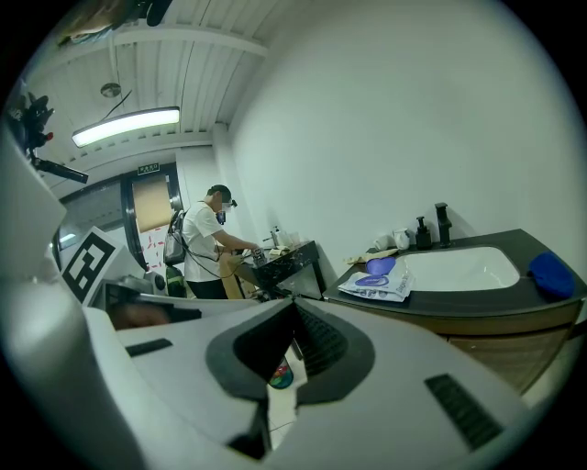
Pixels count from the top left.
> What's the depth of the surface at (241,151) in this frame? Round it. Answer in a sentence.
Relative to the camera, the surface at (241,151) sits at a depth of 156 centimeters.
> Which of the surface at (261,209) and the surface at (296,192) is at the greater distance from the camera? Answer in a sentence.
Out of the surface at (261,209) and the surface at (296,192), the one further from the camera is the surface at (261,209).
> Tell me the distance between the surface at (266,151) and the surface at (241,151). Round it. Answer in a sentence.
The surface at (266,151) and the surface at (241,151) sit about 59 centimeters from each other.
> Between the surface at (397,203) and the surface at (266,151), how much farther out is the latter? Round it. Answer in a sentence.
How much farther the surface at (266,151) is than the surface at (397,203) from the camera: 63 centimeters.
